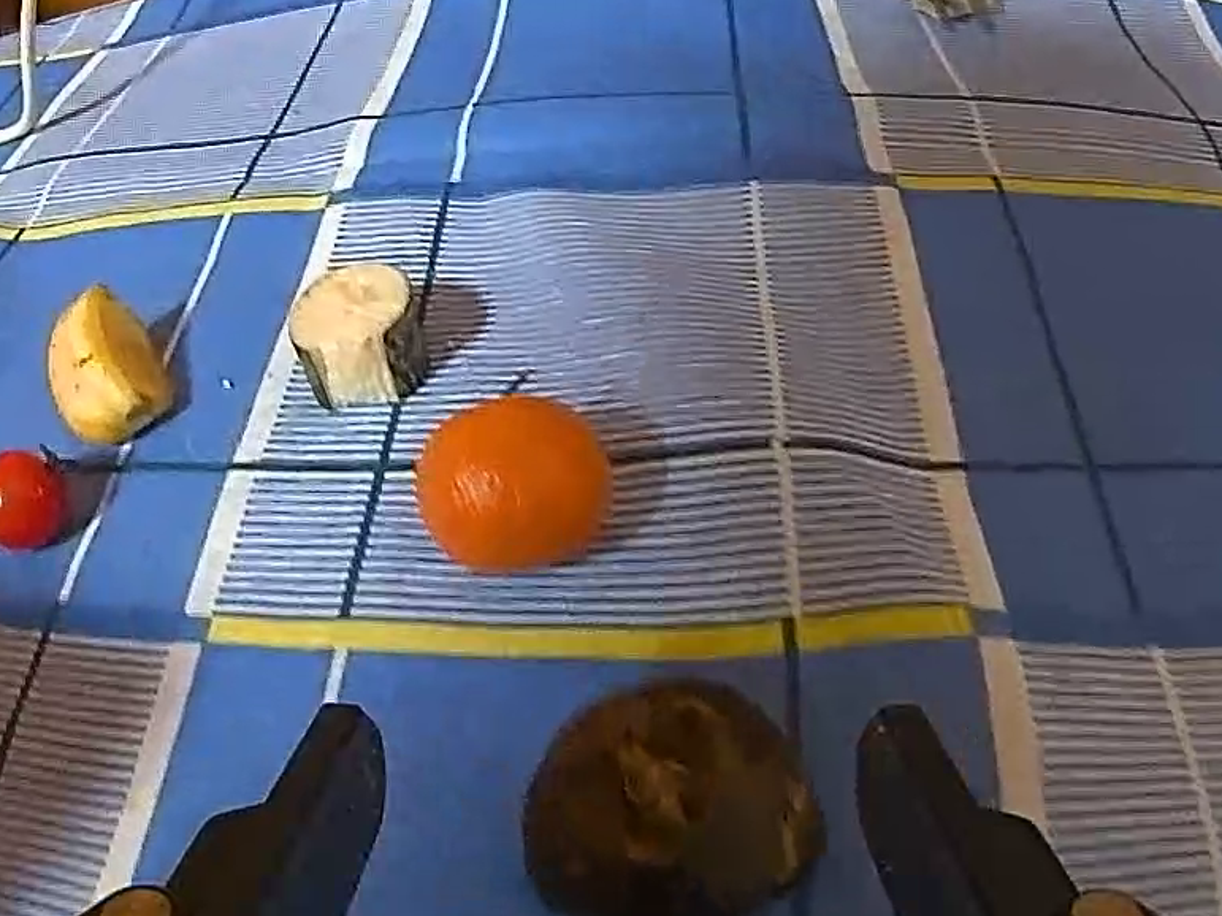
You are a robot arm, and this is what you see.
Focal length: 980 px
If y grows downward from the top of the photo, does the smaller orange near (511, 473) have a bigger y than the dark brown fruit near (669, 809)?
no
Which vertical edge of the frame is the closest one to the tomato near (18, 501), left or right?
left
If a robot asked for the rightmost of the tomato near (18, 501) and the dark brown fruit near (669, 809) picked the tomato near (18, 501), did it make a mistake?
yes
